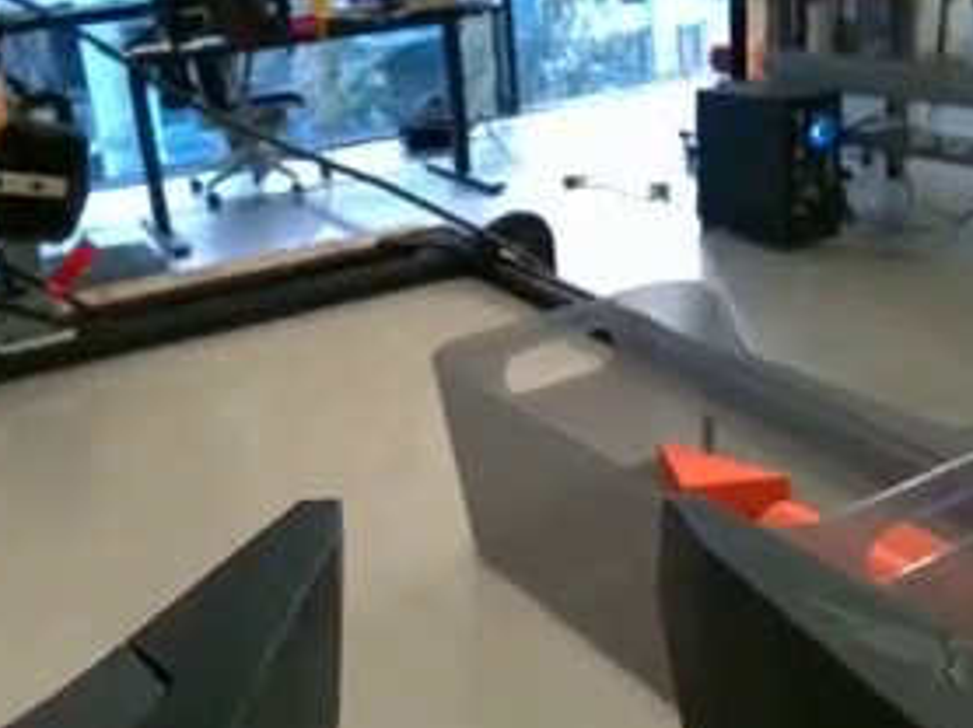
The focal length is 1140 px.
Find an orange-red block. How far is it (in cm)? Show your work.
Position in the image: (694, 467)
Edges: (659, 461), (782, 502)
Apparent span = √((782 − 659)² + (502 − 461)²) = 130 px
Actual span ≈ 4.9 cm
Depth = focal length × actual span ÷ apparent span = 1140 × 4.9 ÷ 130 = 43.0 cm
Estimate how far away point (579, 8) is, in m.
4.550
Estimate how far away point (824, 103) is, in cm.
349.1
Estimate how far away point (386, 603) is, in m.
0.414
